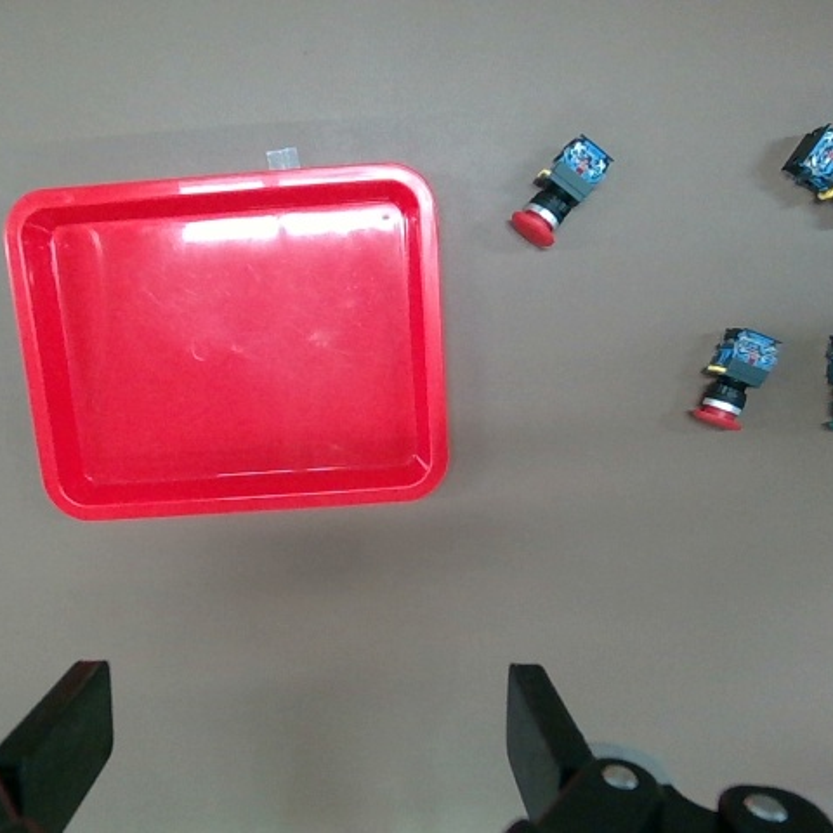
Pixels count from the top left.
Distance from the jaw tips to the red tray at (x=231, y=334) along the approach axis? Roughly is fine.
395 mm.
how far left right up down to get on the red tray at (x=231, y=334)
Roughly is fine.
Left 90 mm; up 101 mm.
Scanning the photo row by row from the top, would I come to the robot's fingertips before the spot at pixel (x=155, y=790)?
Yes.
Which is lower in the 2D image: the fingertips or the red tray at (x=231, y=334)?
The fingertips.
